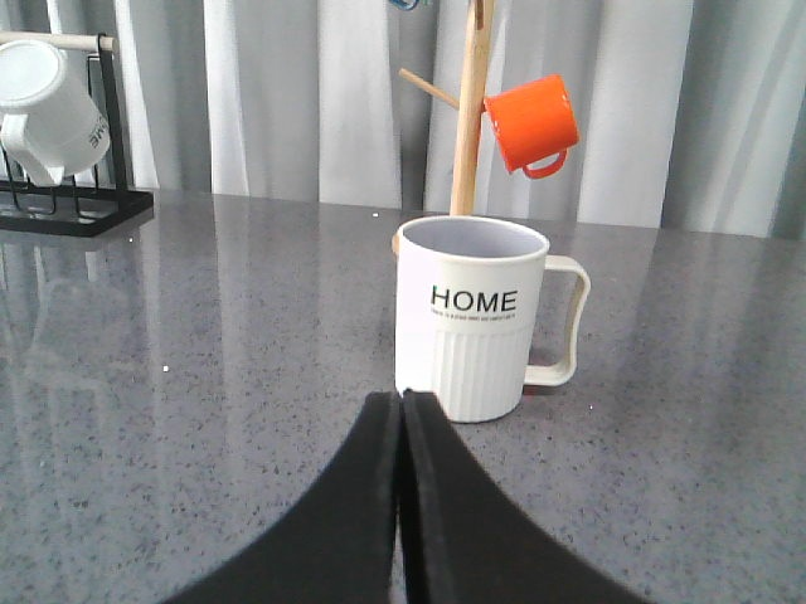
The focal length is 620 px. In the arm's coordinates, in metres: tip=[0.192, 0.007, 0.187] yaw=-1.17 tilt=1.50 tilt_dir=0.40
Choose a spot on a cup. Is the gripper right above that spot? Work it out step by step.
Cup: at (469, 269)
Where the gripper would land: below the picture
Gap right in the picture ~ 0.031 m
Gap up in the picture ~ 0.189 m
Picture right, in the arm's axes = (cos(yaw), sin(yaw)) = (cos(-1.17), sin(-1.17)) = (0.390, -0.921)
Picture up, in the arm's axes = (-sin(yaw), cos(yaw)) = (0.921, 0.390)
Move = gap right * picture right + gap up * picture up = 0.031 * (0.390, -0.921) + 0.189 * (0.921, 0.390) = (0.186, 0.045) m
Goal = tip + move = (0.192, 0.007) + (0.186, 0.045) = (0.378, 0.052) m
Distance to move = sqrt(0.186**2 + 0.045**2) = 0.191 m
Lined up (within 0.02 m)? 0.191 >= 0.02, so no
